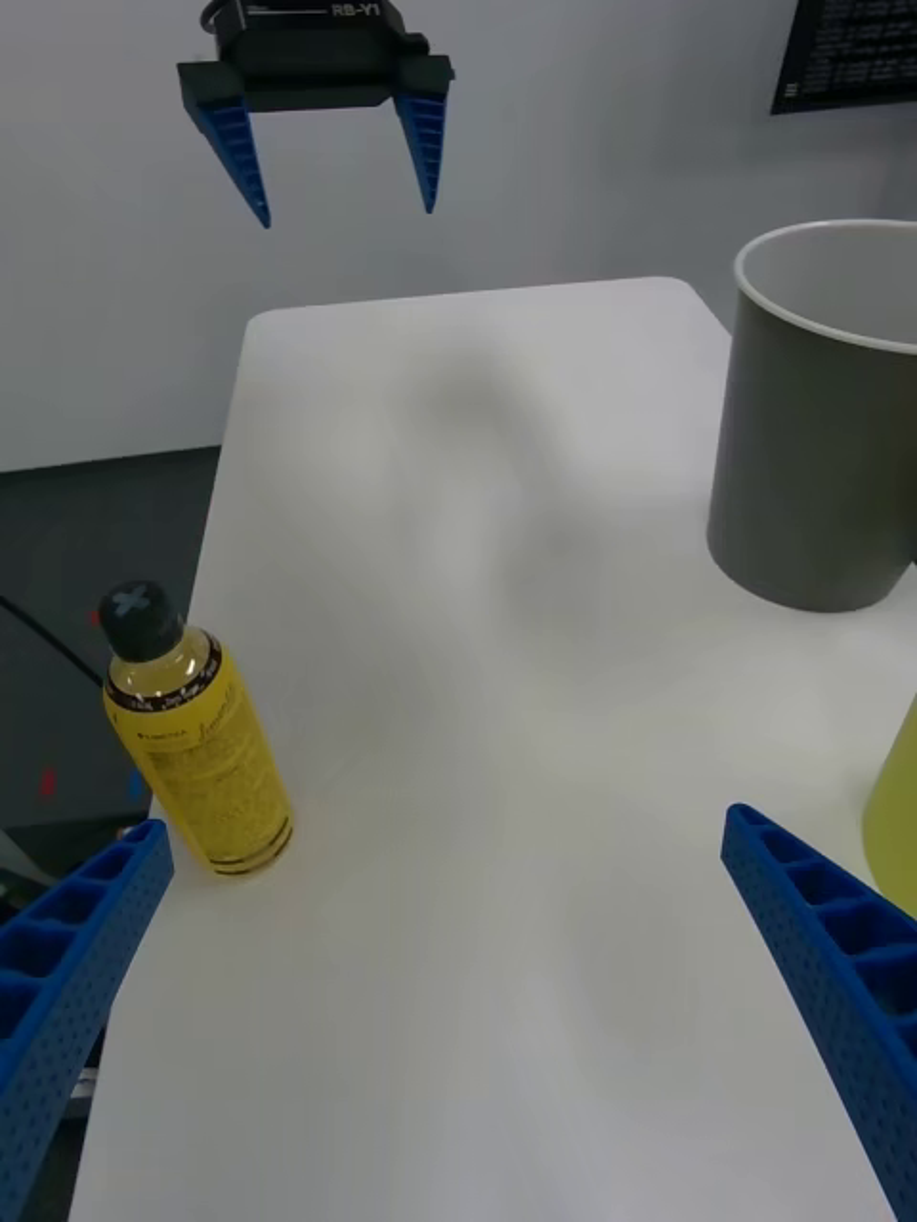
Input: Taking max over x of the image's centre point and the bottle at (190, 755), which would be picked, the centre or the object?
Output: the centre
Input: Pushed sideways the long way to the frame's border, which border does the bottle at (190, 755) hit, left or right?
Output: right
